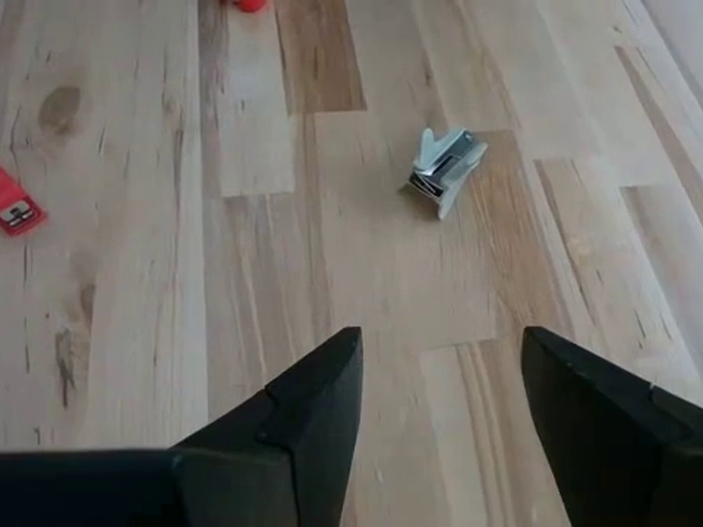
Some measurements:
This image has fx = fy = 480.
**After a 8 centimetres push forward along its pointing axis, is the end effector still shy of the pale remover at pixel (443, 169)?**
yes

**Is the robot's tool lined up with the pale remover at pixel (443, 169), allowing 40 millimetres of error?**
yes

